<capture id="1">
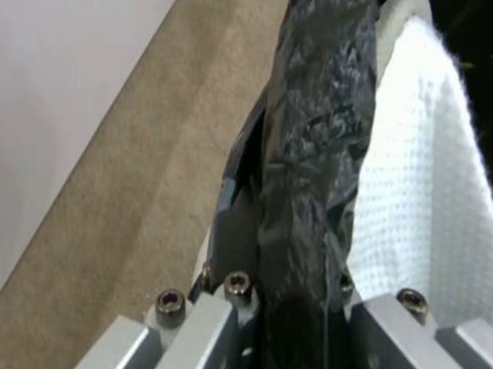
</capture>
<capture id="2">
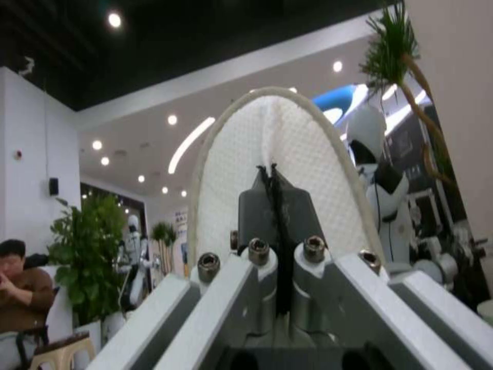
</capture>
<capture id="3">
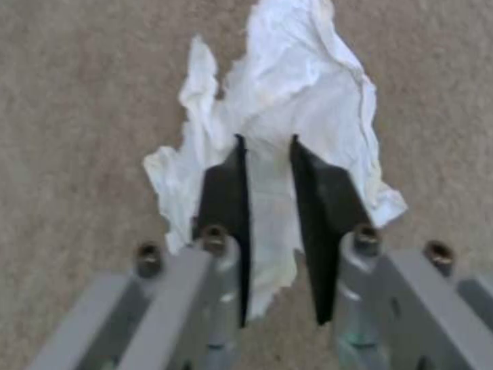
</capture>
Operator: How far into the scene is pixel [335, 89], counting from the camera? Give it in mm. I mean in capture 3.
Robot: about 134 millimeters
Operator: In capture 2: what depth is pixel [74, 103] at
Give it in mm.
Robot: about 3809 millimeters
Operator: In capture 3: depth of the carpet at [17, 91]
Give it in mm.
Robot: about 178 millimeters
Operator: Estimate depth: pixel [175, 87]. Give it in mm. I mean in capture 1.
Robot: about 734 millimeters
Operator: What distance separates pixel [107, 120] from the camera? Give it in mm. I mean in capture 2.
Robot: about 3838 millimeters
